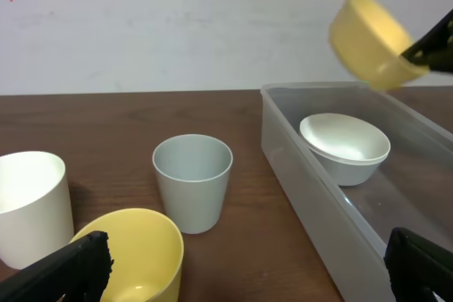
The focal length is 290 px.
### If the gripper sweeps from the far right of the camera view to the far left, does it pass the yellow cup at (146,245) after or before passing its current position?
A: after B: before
A

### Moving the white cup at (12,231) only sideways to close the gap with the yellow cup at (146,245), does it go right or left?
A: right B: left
A

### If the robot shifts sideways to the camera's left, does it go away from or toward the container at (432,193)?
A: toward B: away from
B

